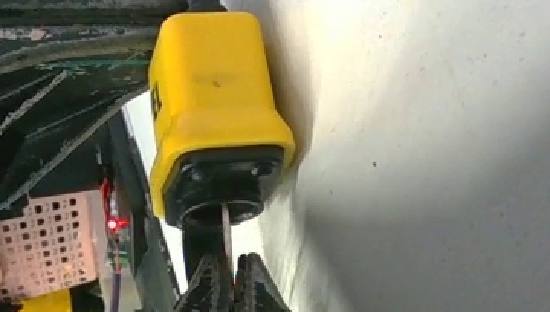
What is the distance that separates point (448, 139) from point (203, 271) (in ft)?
0.185

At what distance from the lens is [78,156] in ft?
1.462

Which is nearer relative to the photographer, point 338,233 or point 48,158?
point 338,233

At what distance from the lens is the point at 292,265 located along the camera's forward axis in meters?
0.155

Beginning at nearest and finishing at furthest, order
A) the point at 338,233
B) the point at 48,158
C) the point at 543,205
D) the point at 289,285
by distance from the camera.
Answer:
the point at 543,205
the point at 338,233
the point at 289,285
the point at 48,158

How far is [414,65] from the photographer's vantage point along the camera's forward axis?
0.095 m

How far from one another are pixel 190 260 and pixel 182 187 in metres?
0.018

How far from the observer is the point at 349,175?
12.0 centimetres

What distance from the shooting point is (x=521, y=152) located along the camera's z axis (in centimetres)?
7.6

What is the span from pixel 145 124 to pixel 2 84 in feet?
0.643

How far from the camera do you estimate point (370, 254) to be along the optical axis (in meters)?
0.116

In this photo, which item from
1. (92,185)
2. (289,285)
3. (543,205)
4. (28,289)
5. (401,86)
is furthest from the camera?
(28,289)

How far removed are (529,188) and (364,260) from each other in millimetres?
47

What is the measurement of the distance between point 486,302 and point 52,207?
2.790 feet

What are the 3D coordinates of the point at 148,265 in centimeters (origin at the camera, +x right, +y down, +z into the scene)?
(-7.9, 6.8, 40.6)

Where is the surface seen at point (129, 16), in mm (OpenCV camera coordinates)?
(-35, -33, 159)

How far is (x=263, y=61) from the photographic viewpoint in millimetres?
145

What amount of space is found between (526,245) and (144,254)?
1.208ft

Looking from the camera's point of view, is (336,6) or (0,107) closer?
(336,6)

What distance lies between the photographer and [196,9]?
15.6 centimetres

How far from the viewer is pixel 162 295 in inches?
14.54

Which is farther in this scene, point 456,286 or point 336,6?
point 336,6

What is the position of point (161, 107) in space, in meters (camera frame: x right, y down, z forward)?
(-0.026, -0.011, 0.148)
